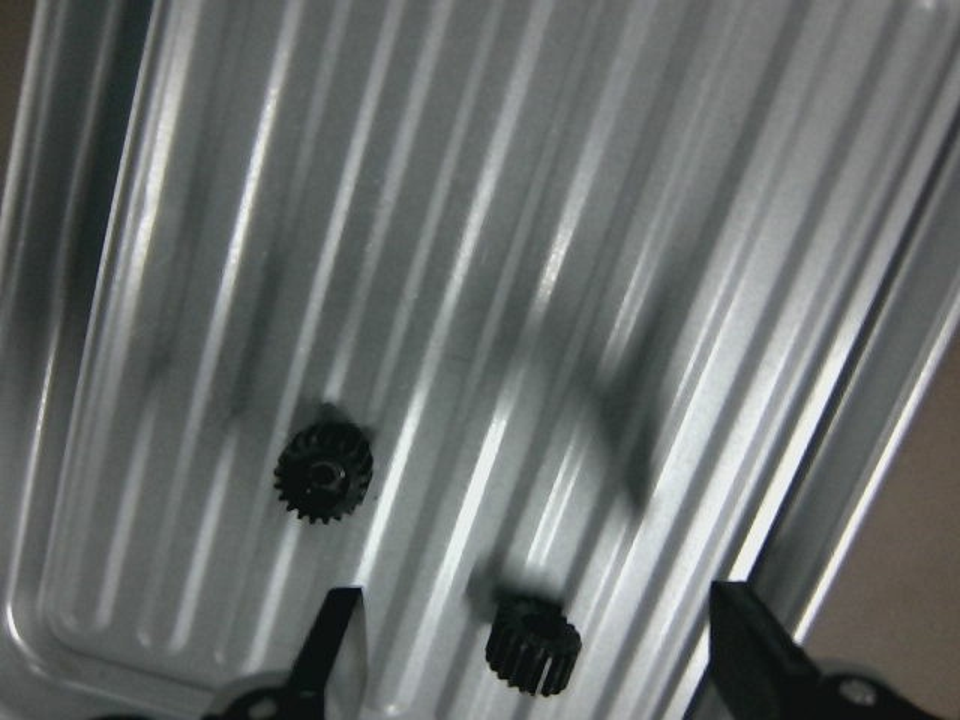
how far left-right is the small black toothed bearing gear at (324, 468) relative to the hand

Measured sideways from the fingers, the position of the small black toothed bearing gear at (324, 468) is 0.048 meters to the left.

